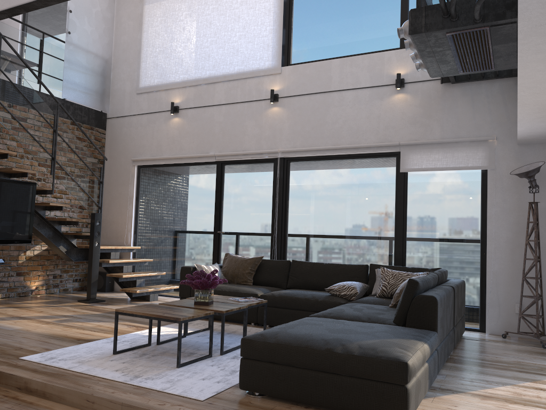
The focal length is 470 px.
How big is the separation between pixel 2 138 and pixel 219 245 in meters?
3.27

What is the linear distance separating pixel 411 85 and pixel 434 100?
0.34m

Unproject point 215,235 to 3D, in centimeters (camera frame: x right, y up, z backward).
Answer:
(-84, -33, -688)

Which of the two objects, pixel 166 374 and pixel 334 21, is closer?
pixel 166 374

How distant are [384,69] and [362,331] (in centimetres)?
391

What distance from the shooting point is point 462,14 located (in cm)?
331

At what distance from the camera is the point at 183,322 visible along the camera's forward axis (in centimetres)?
337

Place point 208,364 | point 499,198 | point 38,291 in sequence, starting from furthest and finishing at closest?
1. point 38,291
2. point 499,198
3. point 208,364

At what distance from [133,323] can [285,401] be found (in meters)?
2.68

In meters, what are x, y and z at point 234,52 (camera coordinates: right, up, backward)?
(-0.55, 2.32, -6.87)

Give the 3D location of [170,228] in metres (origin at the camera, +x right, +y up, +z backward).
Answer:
(-1.58, -0.25, -7.29)

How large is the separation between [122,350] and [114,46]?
600 centimetres

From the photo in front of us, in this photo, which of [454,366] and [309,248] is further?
[309,248]

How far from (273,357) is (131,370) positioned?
1130mm

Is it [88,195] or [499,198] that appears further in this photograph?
[88,195]

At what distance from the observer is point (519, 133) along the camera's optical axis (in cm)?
462

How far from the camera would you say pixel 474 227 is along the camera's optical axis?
5.33 metres

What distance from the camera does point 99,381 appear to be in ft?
9.81

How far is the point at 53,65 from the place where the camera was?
7.18 m

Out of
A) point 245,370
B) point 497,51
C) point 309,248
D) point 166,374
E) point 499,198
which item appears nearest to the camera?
point 245,370

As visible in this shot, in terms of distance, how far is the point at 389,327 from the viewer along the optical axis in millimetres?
3200

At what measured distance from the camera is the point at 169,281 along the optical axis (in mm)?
7233

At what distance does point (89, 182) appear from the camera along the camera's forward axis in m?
6.47
